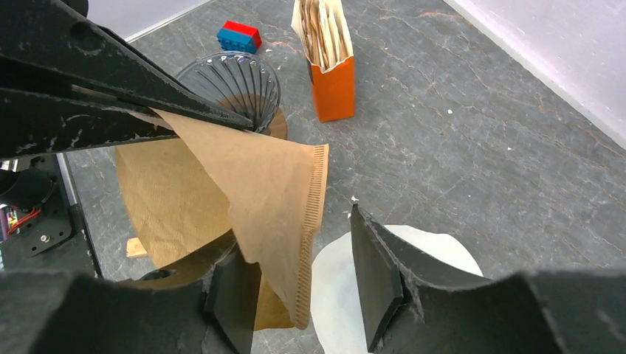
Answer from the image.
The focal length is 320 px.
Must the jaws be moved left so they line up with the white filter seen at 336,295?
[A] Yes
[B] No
B
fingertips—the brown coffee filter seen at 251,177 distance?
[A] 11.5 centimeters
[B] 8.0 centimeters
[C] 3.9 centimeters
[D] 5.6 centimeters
C
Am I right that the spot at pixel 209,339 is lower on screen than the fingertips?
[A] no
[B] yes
B
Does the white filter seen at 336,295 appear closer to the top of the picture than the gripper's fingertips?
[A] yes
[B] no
B
